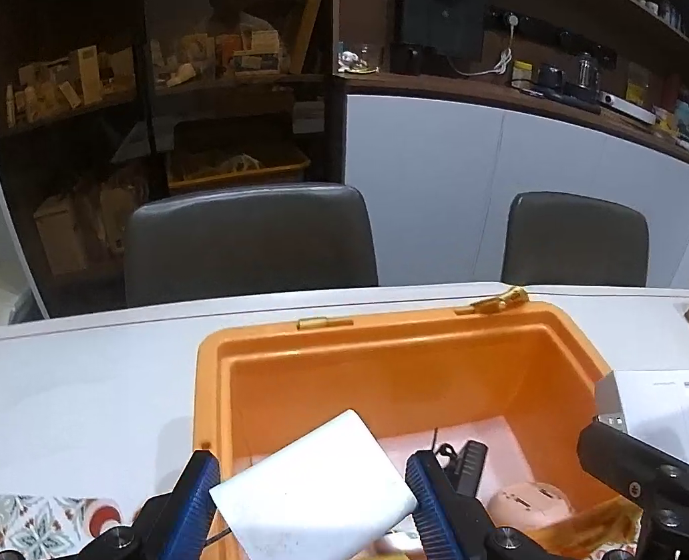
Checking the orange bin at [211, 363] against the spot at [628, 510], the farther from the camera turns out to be the orange bin at [211, 363].
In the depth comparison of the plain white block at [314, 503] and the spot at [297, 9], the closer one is the plain white block at [314, 503].
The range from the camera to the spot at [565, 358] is 0.30 m.
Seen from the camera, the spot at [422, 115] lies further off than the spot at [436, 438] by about 0.50 m.
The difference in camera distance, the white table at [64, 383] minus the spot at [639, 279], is -0.29 m.
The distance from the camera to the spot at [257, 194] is 0.60 m.
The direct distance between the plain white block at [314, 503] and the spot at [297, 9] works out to 1.09 m.
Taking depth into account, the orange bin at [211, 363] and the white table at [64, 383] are 0.30 m apart.
